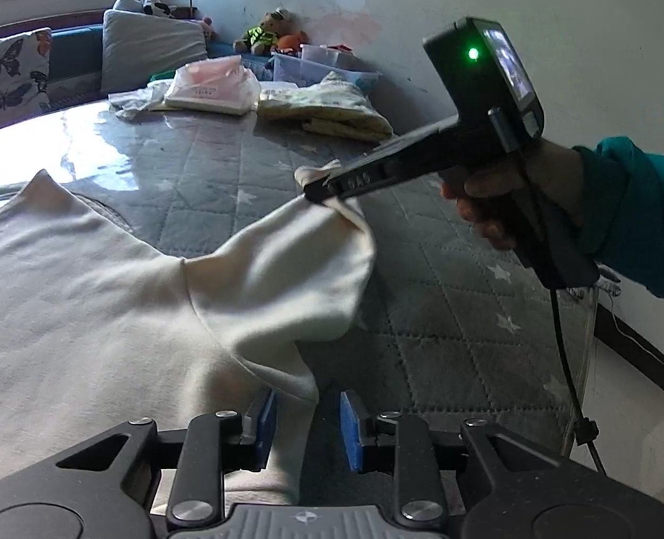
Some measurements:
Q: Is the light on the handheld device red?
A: No, the light on the device is green.
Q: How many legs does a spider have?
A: A spider has eight legs.
Q: Is the grey star-quilted table located at (454,301) less than 30 inches out from the lens? Reply YES or NO.
A: YES
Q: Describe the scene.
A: A cream garment lies on a grey quilted surface with a star pattern, and a hand holding a black device with a lit screen grips part of it. Dark gripper jaws with blue pads are in the foreground. Pillows, bags, plush toys and a plastic bin sit in the background.
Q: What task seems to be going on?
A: Handling or folding a cream garment
